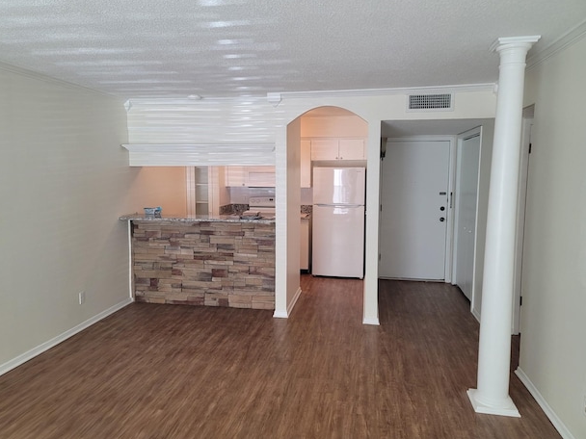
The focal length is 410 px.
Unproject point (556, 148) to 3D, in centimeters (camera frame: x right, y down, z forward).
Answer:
(163, -44, 255)

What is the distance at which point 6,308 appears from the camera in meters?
3.06

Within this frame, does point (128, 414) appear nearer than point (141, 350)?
Yes

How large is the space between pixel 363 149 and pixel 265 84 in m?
2.60

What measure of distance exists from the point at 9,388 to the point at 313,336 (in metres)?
2.41

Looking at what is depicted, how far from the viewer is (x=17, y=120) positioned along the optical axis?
3134 mm

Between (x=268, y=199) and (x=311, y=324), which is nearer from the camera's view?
(x=311, y=324)

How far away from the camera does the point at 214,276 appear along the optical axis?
4702mm

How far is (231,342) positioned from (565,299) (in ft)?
8.48

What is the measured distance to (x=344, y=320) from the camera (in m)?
4.30

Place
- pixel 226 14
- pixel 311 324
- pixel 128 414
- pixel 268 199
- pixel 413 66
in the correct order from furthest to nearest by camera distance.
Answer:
pixel 268 199 → pixel 311 324 → pixel 413 66 → pixel 128 414 → pixel 226 14

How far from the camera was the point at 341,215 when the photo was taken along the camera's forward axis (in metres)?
5.83

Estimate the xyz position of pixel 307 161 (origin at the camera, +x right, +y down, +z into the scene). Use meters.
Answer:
(0.22, -0.87, 6.14)

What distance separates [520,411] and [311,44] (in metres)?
2.71

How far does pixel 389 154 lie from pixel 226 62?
3317 millimetres

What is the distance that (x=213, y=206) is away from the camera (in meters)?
6.71

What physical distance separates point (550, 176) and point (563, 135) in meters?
0.27

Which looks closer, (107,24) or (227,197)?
(107,24)

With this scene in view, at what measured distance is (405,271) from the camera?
593cm

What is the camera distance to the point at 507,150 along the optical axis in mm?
2505

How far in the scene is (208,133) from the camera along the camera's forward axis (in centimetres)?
458

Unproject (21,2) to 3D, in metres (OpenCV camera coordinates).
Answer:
(-1.34, -1.07, 2.00)

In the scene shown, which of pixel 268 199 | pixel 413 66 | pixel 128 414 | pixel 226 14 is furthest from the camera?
pixel 268 199
